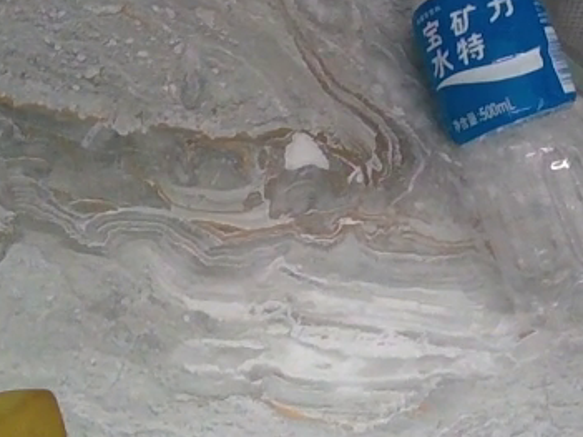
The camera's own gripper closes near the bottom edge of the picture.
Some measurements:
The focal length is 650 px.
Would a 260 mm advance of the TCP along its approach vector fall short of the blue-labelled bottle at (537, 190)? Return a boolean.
false
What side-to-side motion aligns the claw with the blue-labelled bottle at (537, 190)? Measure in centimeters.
In the left-right direction, the blue-labelled bottle at (537, 190) is displaced from the claw by 7.9 cm right.
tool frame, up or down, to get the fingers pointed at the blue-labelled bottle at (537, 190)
In gripper coordinates, the vertical direction toward the blue-labelled bottle at (537, 190) is down.
